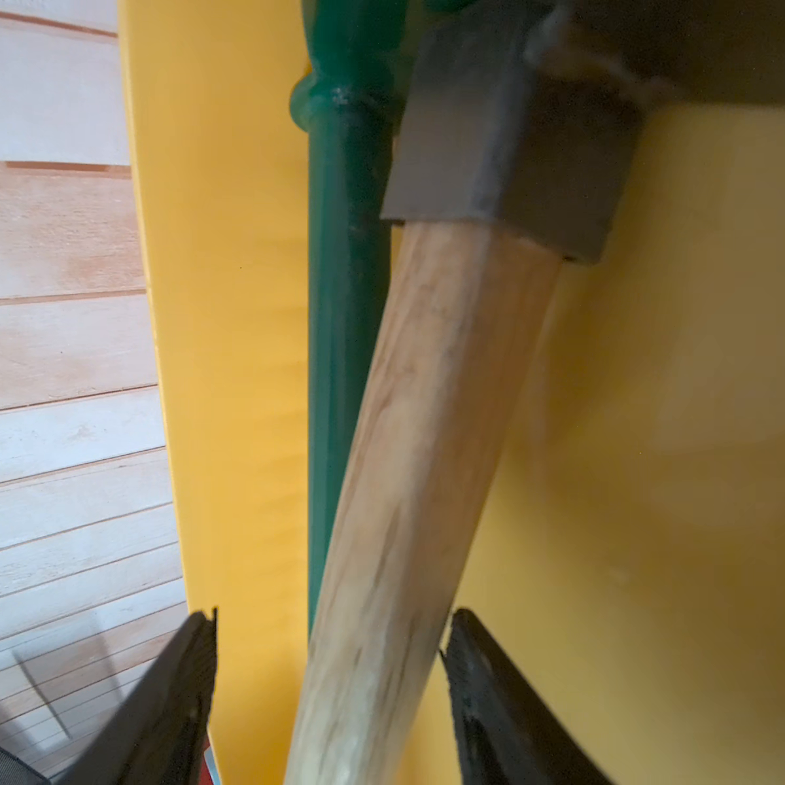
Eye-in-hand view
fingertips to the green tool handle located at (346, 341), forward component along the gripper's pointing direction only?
4.1 centimetres
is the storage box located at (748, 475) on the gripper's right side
yep
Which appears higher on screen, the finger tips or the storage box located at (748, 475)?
the storage box located at (748, 475)
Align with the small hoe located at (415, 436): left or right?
right
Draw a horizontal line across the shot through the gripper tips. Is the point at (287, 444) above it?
yep
